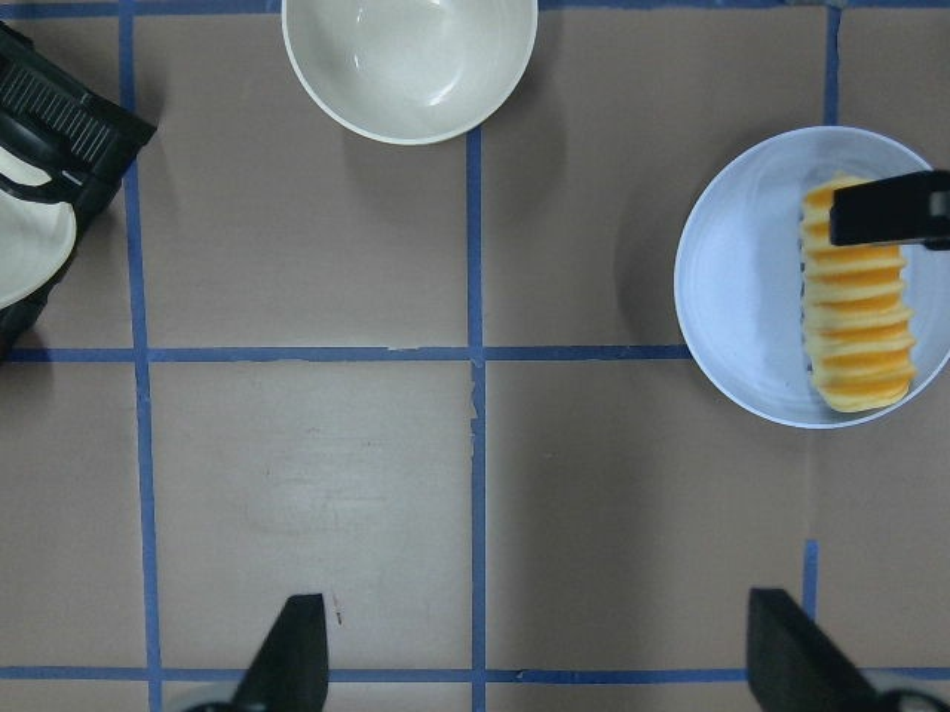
In its own frame, the gripper should go toward the bread at (855, 315) by 0.226 m to the right and 0.056 m up.
The remaining forward travel before the fingers are even with the bread at (855, 315) is 0.280 m.
